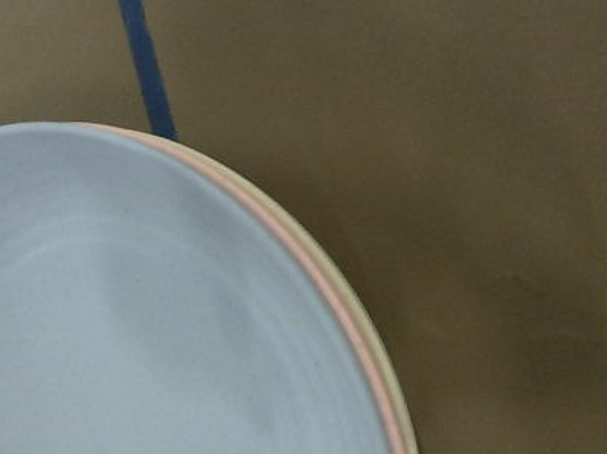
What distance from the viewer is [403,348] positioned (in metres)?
0.22

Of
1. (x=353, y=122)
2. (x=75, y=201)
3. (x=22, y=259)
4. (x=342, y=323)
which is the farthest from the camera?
(x=22, y=259)

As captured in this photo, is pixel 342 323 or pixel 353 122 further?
pixel 353 122

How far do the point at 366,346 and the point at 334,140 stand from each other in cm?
6.7

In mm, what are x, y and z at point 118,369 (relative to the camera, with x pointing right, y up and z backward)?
(-65, -50, -249)

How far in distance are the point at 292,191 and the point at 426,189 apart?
0.04 m

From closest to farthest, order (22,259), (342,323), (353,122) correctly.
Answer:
(342,323), (353,122), (22,259)

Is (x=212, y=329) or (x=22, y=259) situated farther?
(x=22, y=259)

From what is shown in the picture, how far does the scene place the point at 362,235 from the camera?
0.724 feet

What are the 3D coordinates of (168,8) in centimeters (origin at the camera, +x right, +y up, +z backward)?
(-4.7, 7.7, -24.4)

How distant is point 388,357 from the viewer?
22.1cm

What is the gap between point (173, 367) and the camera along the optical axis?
23.9 centimetres

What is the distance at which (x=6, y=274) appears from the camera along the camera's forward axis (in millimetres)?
264

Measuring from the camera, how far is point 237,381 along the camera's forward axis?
228 millimetres

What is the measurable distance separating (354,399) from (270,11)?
12.5 centimetres

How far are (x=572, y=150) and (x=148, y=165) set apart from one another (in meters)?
0.12

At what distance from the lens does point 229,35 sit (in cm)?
23.4

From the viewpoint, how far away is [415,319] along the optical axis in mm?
217

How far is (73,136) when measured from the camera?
0.707 feet

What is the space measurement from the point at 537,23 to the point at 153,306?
15.0 cm

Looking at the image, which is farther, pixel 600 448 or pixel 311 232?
pixel 311 232

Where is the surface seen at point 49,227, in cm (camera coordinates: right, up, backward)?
(-9.0, 0.0, -25.0)
